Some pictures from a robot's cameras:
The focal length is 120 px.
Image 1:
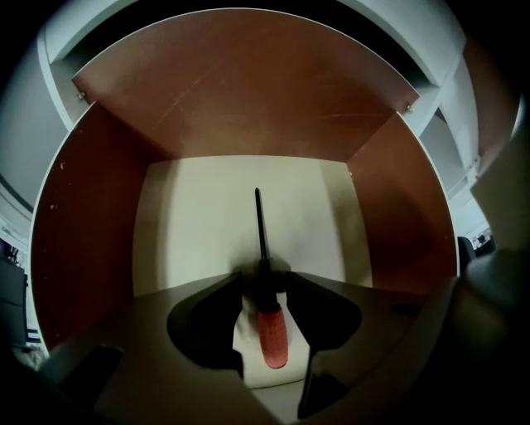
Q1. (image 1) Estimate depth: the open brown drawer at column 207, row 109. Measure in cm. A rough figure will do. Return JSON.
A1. {"result_cm": 8}

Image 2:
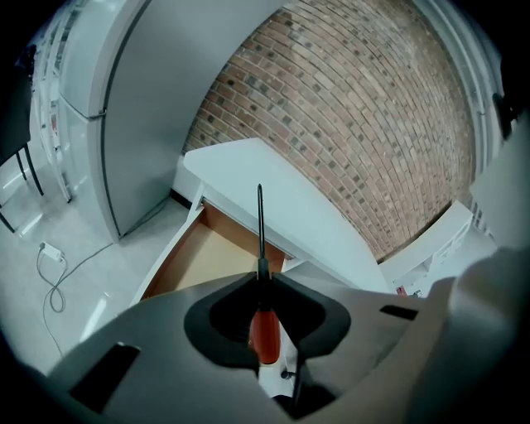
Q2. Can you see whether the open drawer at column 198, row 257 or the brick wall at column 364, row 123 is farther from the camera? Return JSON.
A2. {"result": "brick wall"}

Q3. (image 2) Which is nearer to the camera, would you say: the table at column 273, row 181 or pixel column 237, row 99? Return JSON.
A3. {"result": "table at column 273, row 181"}

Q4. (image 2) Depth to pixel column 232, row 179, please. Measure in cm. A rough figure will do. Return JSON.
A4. {"result_cm": 20}

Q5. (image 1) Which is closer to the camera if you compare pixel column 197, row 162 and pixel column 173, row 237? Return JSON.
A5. {"result": "pixel column 173, row 237"}

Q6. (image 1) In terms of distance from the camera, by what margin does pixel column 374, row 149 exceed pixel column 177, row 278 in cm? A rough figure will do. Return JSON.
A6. {"result_cm": 2}

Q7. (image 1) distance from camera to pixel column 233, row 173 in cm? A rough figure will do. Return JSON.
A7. {"result_cm": 13}

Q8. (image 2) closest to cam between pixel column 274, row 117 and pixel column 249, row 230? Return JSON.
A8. {"result": "pixel column 249, row 230"}

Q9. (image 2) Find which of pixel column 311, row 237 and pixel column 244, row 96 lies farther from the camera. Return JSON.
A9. {"result": "pixel column 244, row 96"}

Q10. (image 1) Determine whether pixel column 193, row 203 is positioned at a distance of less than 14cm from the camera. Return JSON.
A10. {"result": true}

